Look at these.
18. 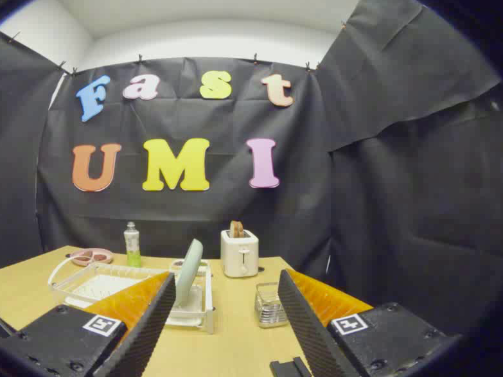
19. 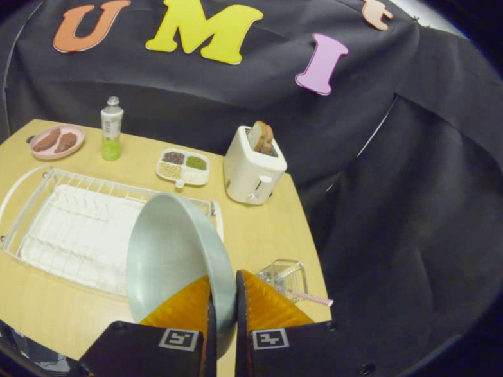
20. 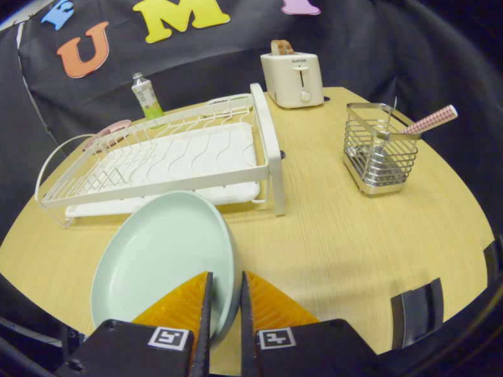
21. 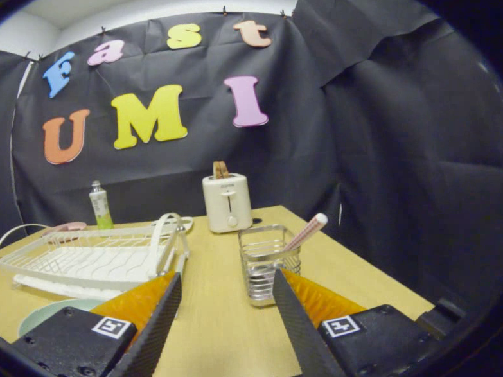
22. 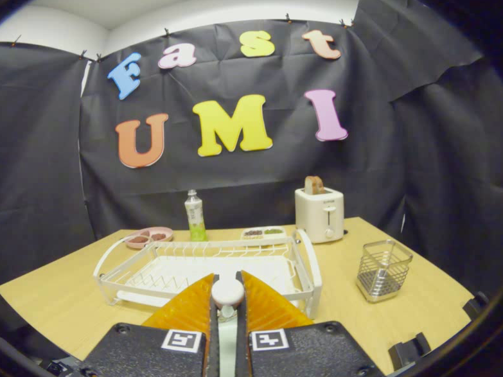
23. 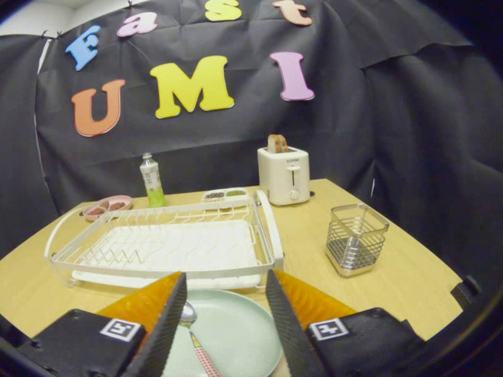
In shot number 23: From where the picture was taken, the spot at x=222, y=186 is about 92 cm away.
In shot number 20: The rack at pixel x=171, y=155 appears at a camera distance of 38 cm.
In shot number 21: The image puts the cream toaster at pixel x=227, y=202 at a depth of 54 cm.
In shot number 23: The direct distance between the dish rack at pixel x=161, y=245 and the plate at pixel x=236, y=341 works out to 30 cm.
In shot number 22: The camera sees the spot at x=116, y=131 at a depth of 92 cm.
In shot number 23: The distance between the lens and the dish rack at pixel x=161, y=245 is 40 cm.
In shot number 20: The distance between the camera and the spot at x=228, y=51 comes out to 62 cm.
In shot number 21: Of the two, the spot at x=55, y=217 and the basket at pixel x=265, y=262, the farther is the spot at x=55, y=217.
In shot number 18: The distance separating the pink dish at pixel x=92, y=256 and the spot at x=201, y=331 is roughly 68 cm.
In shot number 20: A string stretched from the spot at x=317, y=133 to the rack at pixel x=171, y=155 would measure 30 cm.
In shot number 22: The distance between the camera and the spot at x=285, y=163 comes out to 93 cm.
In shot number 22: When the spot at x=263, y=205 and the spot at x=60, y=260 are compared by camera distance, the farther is the spot at x=263, y=205.
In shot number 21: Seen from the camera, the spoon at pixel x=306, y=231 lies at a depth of 20 cm.
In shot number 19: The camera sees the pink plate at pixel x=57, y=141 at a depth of 45 cm.
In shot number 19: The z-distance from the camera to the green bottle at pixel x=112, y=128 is 45 cm.
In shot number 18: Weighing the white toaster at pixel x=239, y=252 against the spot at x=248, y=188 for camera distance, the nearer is the white toaster at pixel x=239, y=252.
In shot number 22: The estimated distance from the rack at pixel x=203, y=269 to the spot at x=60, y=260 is 53 cm.
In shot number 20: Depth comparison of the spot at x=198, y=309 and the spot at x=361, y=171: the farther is the spot at x=361, y=171.
